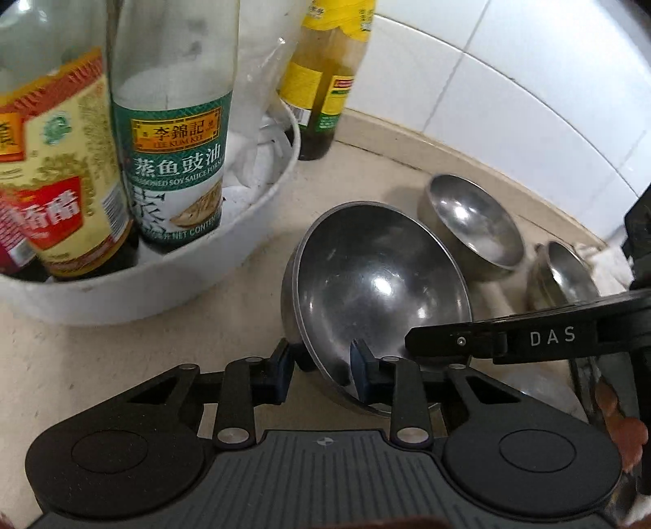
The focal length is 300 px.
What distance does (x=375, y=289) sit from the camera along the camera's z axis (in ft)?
0.590

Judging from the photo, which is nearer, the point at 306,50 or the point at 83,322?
the point at 83,322

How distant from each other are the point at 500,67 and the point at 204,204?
337mm

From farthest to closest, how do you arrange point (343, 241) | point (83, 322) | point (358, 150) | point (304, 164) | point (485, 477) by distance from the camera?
point (358, 150), point (304, 164), point (343, 241), point (83, 322), point (485, 477)

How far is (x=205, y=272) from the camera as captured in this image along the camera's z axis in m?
0.141

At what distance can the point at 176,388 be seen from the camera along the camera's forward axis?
0.255 ft

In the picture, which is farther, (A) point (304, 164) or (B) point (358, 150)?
(B) point (358, 150)

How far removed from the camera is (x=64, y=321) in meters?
0.108

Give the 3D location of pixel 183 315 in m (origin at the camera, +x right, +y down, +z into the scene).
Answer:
(-0.074, 0.022, 0.153)

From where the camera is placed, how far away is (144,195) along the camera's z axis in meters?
0.119

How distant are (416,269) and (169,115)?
15.5cm

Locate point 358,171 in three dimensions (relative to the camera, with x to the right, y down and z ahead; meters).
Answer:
(0.033, -0.094, 0.271)

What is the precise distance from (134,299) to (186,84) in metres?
0.093

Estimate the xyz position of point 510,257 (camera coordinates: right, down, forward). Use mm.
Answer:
(162, -15, 230)

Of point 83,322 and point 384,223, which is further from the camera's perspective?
point 384,223

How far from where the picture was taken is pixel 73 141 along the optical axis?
0.065 meters

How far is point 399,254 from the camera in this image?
0.183m

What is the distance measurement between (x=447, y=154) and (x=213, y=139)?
298 mm

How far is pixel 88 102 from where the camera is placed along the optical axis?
63mm

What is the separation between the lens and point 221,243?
0.437ft

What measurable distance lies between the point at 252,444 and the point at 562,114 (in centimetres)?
44.6

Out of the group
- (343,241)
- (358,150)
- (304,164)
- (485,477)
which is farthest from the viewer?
(358,150)

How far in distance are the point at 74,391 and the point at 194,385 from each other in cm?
8.4
